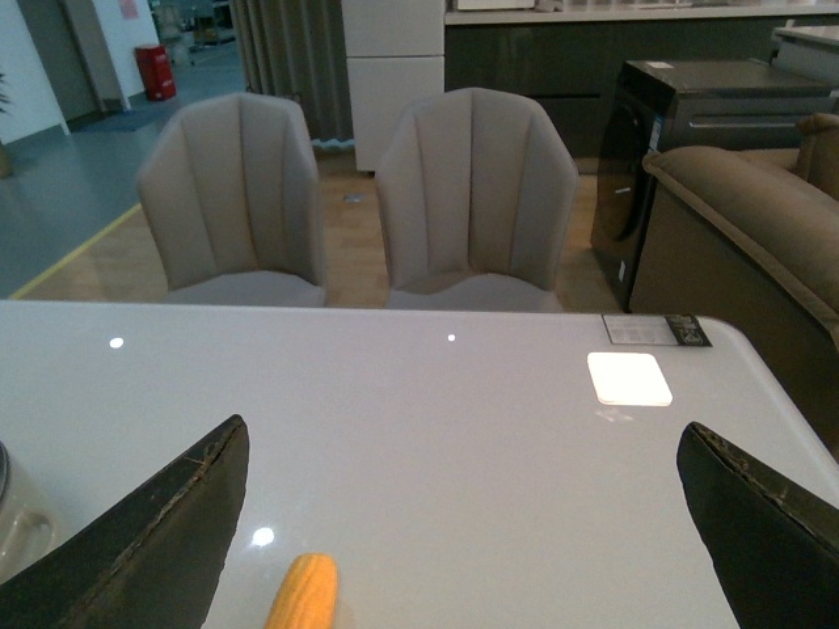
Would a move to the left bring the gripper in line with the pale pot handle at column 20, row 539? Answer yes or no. yes
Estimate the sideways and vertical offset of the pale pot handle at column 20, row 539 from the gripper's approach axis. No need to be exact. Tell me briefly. Move 29 centimeters left and 25 centimeters down.
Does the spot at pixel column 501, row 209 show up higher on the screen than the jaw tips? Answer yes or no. Yes.
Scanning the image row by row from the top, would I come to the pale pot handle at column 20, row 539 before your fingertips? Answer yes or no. No.
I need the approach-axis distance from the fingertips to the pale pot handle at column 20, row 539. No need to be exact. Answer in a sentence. Along where the gripper points, the separation between its tips and the pale pot handle at column 20, row 539 is 16 centimeters.
